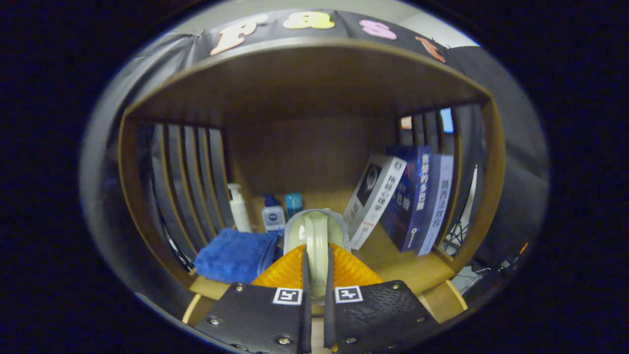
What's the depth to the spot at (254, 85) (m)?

0.163 m

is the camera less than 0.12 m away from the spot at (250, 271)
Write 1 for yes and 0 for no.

0

